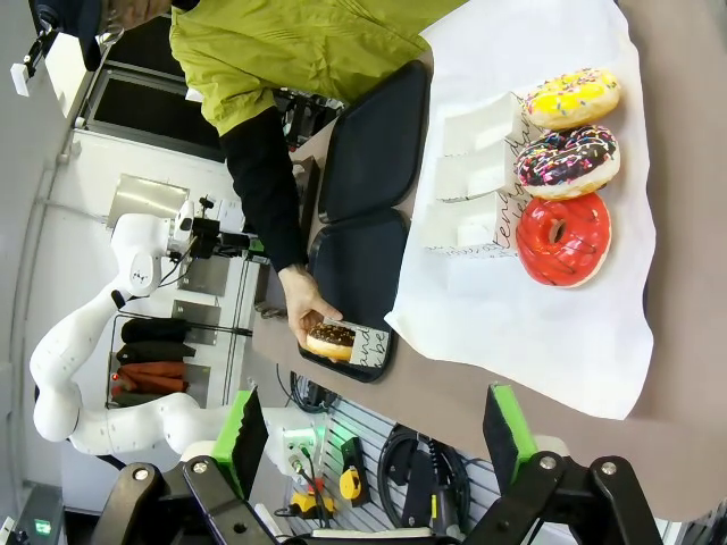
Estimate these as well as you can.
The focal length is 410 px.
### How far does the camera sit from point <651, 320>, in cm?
about 26.9 cm

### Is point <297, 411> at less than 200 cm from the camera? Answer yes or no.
yes

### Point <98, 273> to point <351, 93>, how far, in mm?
about 3387 mm

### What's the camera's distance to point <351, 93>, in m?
about 0.792 m

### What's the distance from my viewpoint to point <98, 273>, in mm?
about 3184 mm

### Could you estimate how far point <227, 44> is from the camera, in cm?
about 62.8 cm

